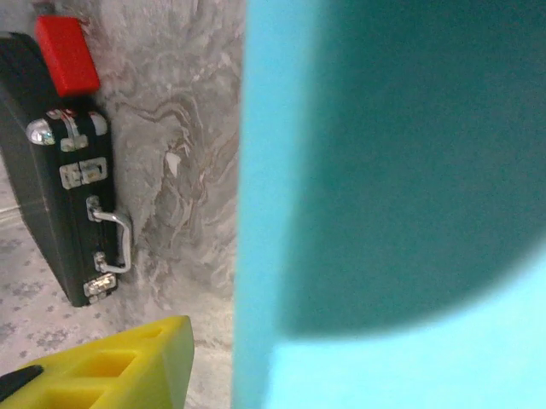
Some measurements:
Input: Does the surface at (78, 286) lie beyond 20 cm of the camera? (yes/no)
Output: Yes.
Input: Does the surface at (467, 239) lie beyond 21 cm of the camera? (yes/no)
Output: No.
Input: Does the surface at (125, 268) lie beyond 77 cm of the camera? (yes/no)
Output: No.
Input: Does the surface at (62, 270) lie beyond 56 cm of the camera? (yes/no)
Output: No.
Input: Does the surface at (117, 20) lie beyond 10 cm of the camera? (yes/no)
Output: Yes.
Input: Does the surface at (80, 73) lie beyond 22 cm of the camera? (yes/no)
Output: Yes.
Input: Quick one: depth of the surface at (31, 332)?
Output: 62.1 cm.
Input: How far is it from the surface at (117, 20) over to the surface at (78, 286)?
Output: 32.9 cm.
